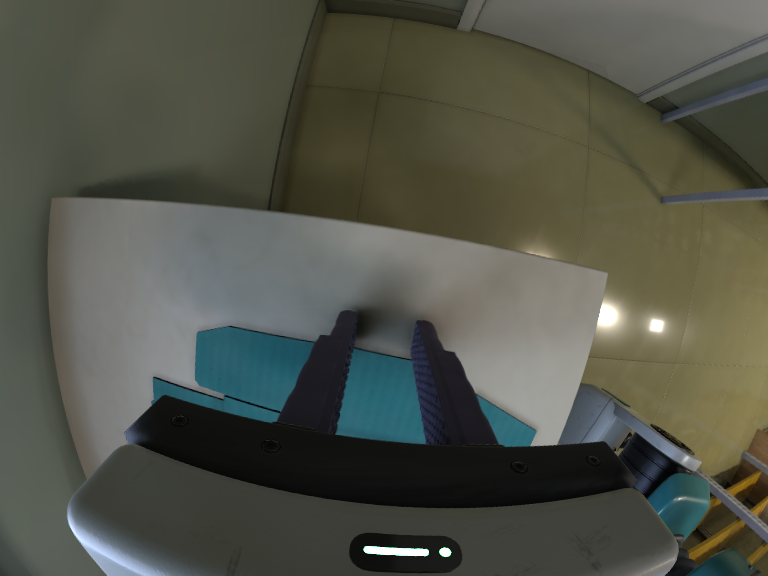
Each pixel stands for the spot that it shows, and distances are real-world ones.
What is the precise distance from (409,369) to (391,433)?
0.168ft

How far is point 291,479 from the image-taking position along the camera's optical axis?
0.184 feet

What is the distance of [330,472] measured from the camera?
0.060m

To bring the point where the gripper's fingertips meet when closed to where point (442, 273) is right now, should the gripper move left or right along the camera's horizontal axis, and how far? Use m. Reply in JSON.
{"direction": "right", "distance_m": 0.036}

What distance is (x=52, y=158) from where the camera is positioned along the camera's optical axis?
19.2 cm

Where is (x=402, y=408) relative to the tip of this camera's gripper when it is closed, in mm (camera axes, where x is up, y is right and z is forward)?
(-53, 12, 6)

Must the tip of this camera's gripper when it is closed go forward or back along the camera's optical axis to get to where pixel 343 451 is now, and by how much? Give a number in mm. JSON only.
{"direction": "back", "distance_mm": 139}

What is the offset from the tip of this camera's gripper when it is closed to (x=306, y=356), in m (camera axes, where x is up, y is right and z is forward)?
(-0.016, -0.051, 0.000)

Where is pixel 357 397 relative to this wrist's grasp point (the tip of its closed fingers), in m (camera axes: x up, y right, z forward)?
(-0.045, -0.018, 0.004)

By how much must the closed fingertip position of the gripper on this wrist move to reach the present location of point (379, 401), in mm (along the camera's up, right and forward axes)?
(-48, -3, 5)

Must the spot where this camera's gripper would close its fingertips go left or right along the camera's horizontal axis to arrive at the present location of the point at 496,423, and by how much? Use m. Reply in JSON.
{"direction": "right", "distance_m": 0.082}

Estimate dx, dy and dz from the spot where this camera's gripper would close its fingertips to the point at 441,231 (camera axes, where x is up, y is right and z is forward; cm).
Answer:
(21.2, 18.6, 83.2)

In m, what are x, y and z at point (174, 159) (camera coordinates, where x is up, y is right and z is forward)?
(0.206, -0.336, 0.423)

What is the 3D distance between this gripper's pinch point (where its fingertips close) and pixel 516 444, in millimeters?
138

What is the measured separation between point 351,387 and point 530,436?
14.4 cm

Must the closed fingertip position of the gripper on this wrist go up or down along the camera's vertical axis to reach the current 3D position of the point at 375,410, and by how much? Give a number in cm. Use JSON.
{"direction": "down", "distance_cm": 5.5}

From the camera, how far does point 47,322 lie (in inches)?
8.66

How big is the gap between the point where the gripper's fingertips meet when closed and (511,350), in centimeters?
8.8

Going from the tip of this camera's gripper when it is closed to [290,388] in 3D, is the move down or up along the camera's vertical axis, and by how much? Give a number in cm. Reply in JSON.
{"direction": "down", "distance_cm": 4.0}

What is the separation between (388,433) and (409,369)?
0.052 metres
